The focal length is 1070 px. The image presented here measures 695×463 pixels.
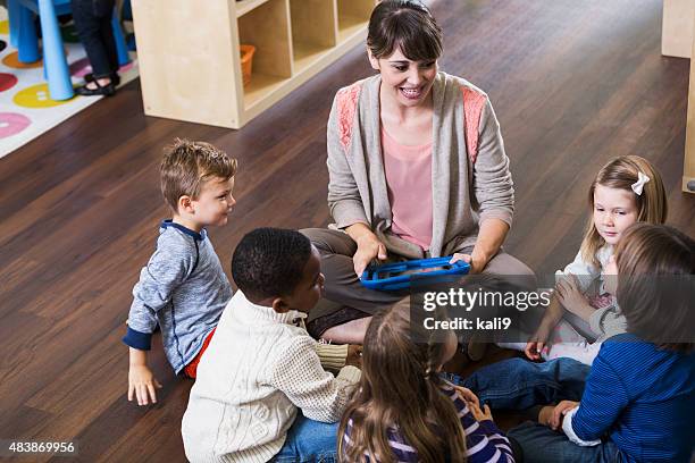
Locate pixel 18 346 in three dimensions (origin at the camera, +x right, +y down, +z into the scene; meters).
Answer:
(-0.77, 0.27, 2.53)

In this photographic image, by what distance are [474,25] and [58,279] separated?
218 centimetres

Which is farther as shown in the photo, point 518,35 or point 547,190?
point 518,35

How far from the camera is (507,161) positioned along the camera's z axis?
2.40 meters

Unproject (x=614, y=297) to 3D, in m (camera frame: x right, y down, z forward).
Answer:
(0.58, 0.14, 2.32)

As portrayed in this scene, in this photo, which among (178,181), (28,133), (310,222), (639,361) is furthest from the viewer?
(28,133)

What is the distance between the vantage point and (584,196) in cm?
304

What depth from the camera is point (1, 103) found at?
374 cm

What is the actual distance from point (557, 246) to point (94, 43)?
181 centimetres

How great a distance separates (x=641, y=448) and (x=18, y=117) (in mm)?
2520

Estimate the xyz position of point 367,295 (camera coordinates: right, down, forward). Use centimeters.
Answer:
(4, 14, 241)

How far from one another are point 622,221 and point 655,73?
5.48 feet

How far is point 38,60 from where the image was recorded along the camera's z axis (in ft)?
13.3

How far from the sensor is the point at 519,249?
281 centimetres

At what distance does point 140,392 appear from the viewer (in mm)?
2252

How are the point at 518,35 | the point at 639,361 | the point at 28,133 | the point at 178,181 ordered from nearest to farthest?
the point at 639,361 < the point at 178,181 < the point at 28,133 < the point at 518,35

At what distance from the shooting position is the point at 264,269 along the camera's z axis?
1.92 meters

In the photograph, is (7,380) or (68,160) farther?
(68,160)

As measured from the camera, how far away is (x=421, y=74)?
87.1 inches

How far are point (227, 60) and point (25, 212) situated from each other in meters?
0.81

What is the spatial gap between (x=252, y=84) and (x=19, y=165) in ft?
2.79

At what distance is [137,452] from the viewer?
2.19 meters

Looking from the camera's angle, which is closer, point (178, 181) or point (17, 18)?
point (178, 181)
